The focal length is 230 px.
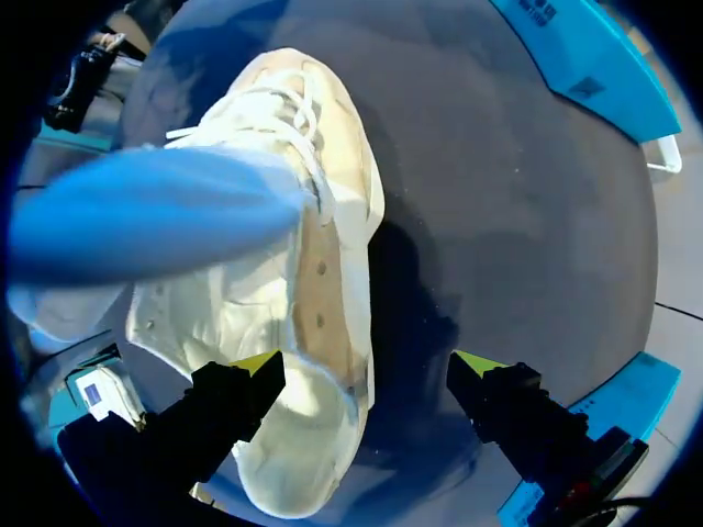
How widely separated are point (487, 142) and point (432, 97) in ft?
0.197

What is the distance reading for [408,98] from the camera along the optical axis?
0.151 metres

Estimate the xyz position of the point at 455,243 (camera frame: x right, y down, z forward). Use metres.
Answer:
(0.066, -0.020, 0.163)

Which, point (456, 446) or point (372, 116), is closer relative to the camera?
point (372, 116)

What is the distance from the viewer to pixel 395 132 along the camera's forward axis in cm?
15.4

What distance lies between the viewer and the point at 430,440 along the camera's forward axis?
185 millimetres

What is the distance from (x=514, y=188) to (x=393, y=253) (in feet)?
0.392

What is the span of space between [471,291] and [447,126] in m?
0.134

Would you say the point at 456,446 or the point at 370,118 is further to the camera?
the point at 456,446

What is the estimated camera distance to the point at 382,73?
14.7 centimetres

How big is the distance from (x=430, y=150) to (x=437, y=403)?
0.704ft

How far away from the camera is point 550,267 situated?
0.536 feet

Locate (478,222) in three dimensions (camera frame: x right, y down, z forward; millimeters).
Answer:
(86, -37, 161)

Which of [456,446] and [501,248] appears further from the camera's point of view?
[456,446]

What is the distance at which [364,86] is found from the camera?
150 millimetres

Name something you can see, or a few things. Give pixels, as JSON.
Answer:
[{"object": "shoe", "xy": [288, 296]}]

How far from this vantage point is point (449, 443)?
18.5 cm

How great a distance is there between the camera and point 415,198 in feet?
0.525
